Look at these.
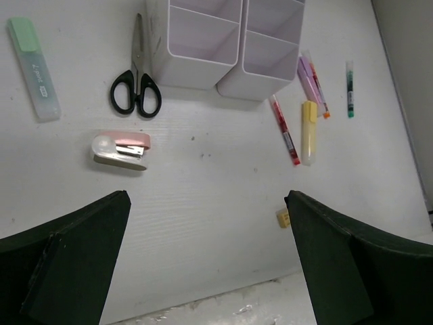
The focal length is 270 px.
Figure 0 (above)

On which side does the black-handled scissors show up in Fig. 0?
Left.
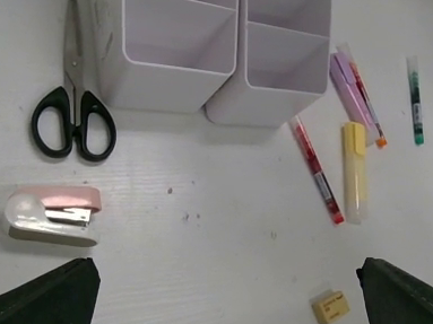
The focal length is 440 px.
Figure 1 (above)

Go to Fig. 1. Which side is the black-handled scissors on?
Left.
